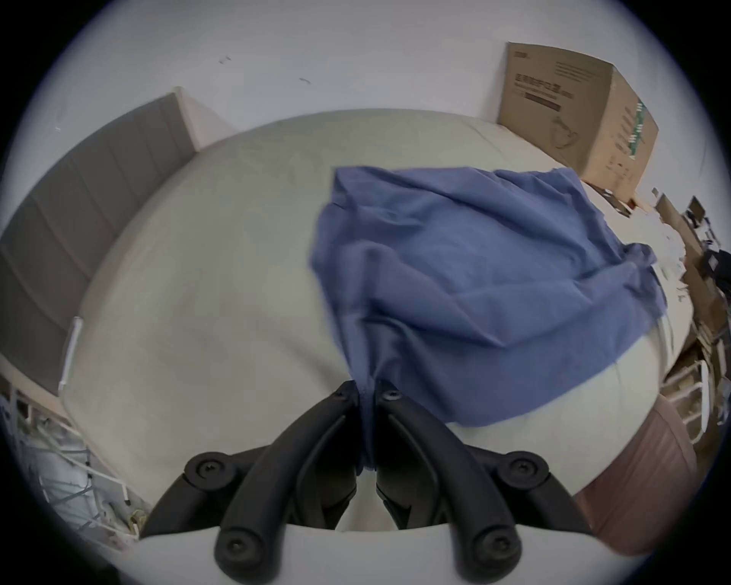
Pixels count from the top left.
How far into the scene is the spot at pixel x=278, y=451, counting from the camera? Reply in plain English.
In camera coordinates, the spot at pixel x=278, y=451 has a depth of 51 millimetres.

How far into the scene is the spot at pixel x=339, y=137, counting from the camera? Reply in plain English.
In camera coordinates, the spot at pixel x=339, y=137 has a depth of 409 millimetres.

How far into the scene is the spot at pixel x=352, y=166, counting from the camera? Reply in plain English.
In camera coordinates, the spot at pixel x=352, y=166 has a depth of 290 millimetres.

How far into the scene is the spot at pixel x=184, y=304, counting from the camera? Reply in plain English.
In camera coordinates, the spot at pixel x=184, y=304 has a depth of 171 millimetres.

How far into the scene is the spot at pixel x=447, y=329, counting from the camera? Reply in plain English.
In camera coordinates, the spot at pixel x=447, y=329 has a depth of 145 millimetres.

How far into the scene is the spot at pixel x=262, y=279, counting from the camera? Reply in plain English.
In camera coordinates, the spot at pixel x=262, y=279 has a depth of 182 millimetres.

